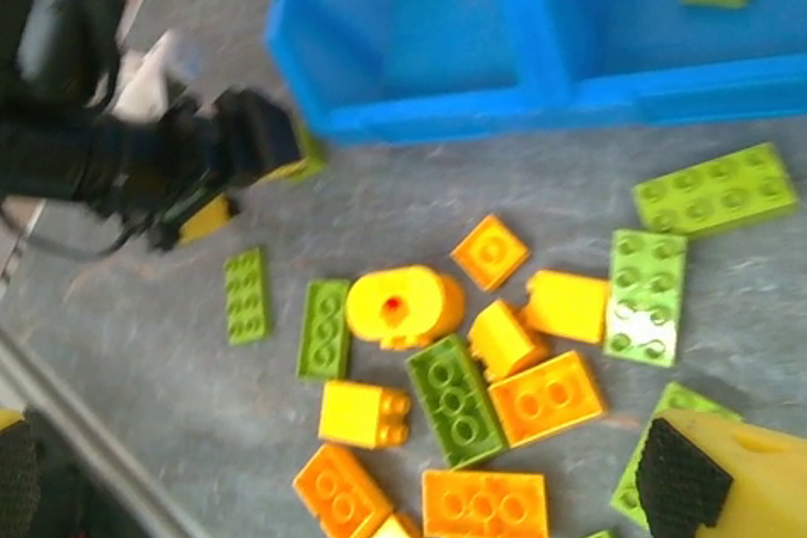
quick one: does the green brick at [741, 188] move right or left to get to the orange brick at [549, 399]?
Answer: Left
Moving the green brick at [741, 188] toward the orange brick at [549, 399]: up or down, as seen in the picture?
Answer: Down
